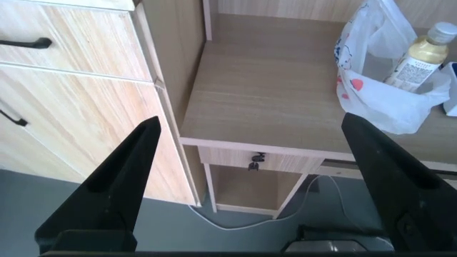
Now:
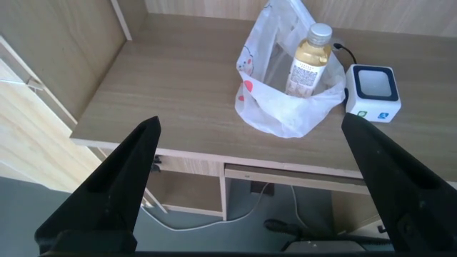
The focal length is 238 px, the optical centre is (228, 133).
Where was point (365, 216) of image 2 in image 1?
hidden
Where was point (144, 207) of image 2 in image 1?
[193, 207]
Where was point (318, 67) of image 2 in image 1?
[436, 65]
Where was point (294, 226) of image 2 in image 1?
[343, 224]
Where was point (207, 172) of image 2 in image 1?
[299, 169]
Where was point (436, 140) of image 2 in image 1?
out of view
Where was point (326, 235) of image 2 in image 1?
[376, 232]
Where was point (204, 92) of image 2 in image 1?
[299, 91]
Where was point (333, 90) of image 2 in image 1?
[444, 87]
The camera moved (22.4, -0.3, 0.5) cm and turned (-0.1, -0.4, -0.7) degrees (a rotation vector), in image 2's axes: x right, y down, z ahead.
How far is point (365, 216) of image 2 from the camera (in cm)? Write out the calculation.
In image 1: hidden, so can't triangulate
Estimated depth ≈ 83.0 cm
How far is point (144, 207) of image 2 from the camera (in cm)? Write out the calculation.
In image 1: (193, 207)
Lens distortion: small
With the camera's turn undone = (193, 207) rotated by (0.1, 0.4, 0.7) degrees = (194, 206)
Shift in x = 194 - 144 = 50 px
Pixels from centre = 194 - 228 = -34 px
Depth = (focal length × move right - pixels from centre × move ahead) / shift = (238 × 22.4 - (-34) × 0.5) / 50 = (5331.2 - (-17)) / 50 = 5348.2 / 50 = 107.0 cm
